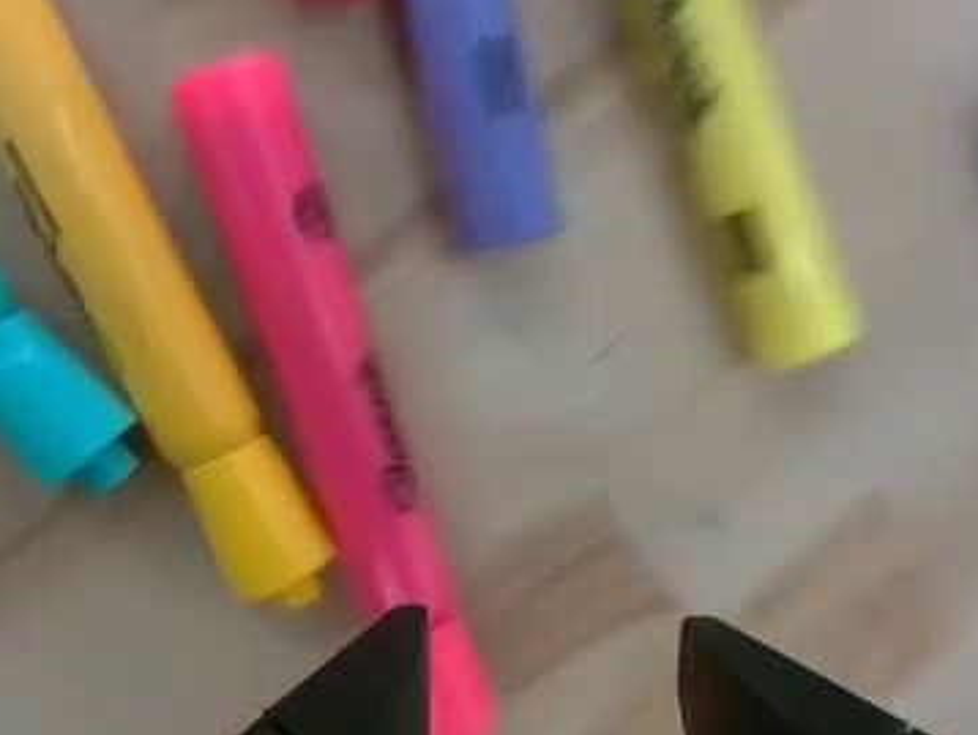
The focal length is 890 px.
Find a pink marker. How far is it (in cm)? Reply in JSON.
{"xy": [320, 353], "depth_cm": 13.7}
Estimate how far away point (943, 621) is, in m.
0.195
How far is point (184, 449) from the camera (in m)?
0.137
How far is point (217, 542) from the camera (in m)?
0.142
